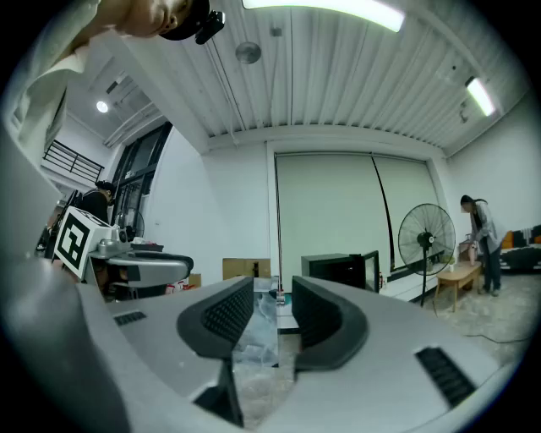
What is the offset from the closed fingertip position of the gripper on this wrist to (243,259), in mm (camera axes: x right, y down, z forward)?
(-307, 500, 1356)

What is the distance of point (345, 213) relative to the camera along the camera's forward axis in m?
1.660

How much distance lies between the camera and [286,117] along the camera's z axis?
162.7cm

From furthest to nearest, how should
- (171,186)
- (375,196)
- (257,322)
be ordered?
(171,186)
(375,196)
(257,322)

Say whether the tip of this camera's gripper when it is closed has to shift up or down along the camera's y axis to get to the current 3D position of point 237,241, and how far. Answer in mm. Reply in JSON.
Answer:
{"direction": "down", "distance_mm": 301}

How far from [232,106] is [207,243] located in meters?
1.871

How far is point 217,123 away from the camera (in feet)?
5.452

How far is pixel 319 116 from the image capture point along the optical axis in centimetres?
156.7

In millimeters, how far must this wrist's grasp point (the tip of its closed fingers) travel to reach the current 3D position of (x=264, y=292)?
966

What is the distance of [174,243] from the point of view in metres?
1.627

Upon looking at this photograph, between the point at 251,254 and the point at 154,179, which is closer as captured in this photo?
the point at 251,254

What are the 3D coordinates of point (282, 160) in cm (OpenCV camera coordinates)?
(20.4, -85.0, 195.4)

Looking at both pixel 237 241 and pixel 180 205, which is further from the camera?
pixel 180 205

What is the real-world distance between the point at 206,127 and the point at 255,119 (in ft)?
2.633

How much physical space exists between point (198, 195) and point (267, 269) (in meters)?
1.434

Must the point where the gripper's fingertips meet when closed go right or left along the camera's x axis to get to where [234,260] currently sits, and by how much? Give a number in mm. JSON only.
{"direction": "left", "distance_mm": 423}

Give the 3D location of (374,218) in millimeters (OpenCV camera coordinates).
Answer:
(1563, 82, 1588)

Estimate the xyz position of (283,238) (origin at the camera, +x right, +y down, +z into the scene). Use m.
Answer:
(0.182, 0.335, 1.686)

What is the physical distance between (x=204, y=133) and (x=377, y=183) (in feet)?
9.619

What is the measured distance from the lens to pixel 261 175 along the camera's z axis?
172.2 cm

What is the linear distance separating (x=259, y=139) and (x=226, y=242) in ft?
5.152

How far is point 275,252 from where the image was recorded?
4.775 feet

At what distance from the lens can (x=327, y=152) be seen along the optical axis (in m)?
1.876

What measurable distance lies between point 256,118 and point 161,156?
223.6 cm

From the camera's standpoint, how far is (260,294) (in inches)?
35.10

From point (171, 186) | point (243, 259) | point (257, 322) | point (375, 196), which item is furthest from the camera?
point (171, 186)
